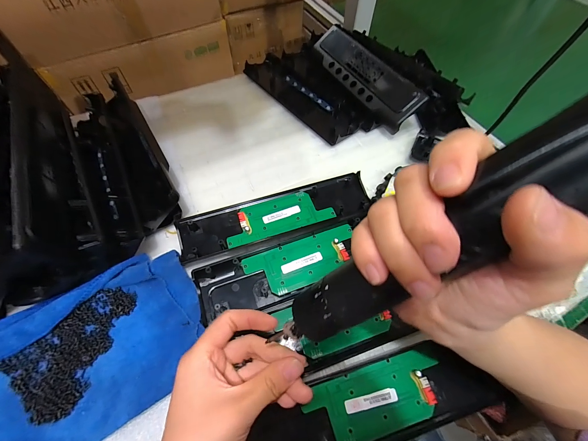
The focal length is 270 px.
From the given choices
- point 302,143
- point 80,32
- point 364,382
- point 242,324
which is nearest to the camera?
point 242,324

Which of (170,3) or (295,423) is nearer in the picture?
(295,423)

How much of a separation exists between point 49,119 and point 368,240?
38.6cm

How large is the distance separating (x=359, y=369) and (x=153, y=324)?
0.697 feet

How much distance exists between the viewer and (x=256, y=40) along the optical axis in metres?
0.966

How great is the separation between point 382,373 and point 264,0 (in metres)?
1.087

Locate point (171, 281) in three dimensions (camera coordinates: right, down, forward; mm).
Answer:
(-136, 68, 297)

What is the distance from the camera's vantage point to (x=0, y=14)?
60.3 cm

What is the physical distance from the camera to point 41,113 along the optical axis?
0.300 m

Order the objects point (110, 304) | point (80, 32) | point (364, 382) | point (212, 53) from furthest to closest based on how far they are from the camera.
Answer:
1. point (212, 53)
2. point (80, 32)
3. point (110, 304)
4. point (364, 382)

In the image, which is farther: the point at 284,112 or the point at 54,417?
the point at 284,112

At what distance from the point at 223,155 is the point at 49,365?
1.018ft

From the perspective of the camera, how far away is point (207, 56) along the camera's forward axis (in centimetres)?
90.9

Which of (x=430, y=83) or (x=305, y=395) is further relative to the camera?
(x=430, y=83)

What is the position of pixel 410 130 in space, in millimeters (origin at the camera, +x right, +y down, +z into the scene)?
(189, -146, 432)

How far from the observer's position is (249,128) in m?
0.435

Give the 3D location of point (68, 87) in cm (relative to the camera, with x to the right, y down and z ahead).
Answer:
(-64.9, -38.3, 76.8)

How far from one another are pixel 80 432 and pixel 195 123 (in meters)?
0.406

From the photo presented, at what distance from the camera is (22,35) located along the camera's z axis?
650 millimetres

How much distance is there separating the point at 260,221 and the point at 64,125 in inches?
10.66

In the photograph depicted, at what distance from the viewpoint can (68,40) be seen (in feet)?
2.316

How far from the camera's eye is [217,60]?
933 millimetres

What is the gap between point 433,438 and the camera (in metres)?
0.400
